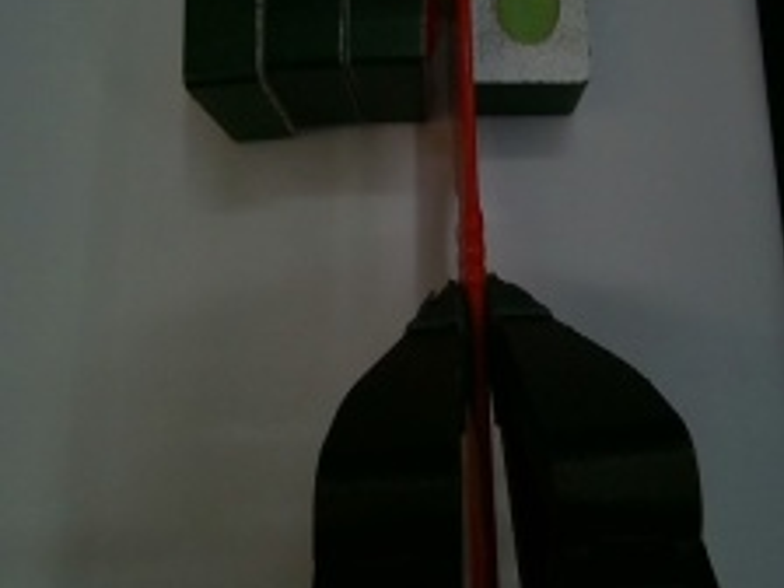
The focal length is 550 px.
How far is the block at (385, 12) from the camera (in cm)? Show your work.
Real size ≈ 1.9 cm
Edges: (351, 12), (425, 12)
Size in pixels = 425 - 351 = 74 px
Distance = focal length * real size / size in pixels = 550 * 1.9 / 74 = 14.1 cm
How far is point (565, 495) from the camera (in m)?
0.071
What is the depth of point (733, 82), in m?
0.186
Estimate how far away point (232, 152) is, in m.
0.183
